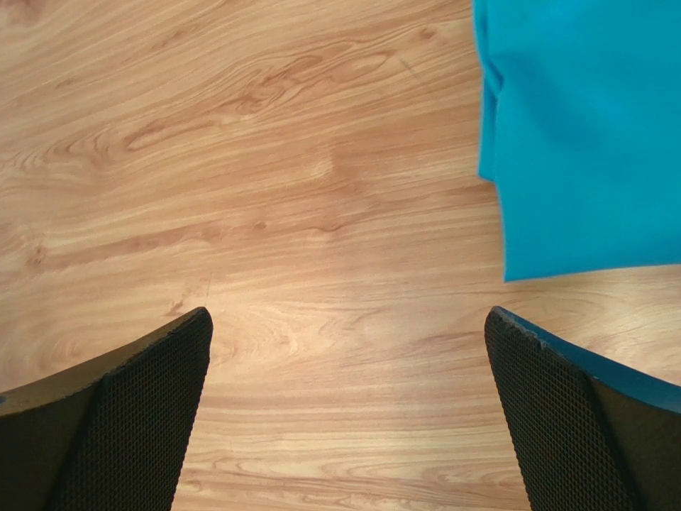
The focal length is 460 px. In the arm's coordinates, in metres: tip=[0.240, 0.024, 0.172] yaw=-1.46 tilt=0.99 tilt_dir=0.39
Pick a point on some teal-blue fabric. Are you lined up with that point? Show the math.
Teal-blue fabric: at (647, 162)
Going straight down, the gripper lands at: (451, 292)
Gap right in the image ~ 0.107 m
Gap up in the image ~ 0.069 m
Image right, in the arm's axes = (cos(yaw), sin(yaw)) = (cos(-1.46), sin(-1.46)) = (0.111, -0.994)
Image up, in the arm's axes = (-sin(yaw), cos(yaw)) = (0.994, 0.111)
Move = gap right * image right + gap up * image up = 0.107 * (0.111, -0.994) + 0.069 * (0.994, 0.111) = (0.080, -0.099) m
Goal = tip + move = (0.240, 0.024) + (0.080, -0.099) = (0.320, -0.075) m
Distance to move = sqrt(0.080**2 + (-0.099)**2) = 0.127 m
Lined up (within 0.02 m)? 0.127 >= 0.02, so no
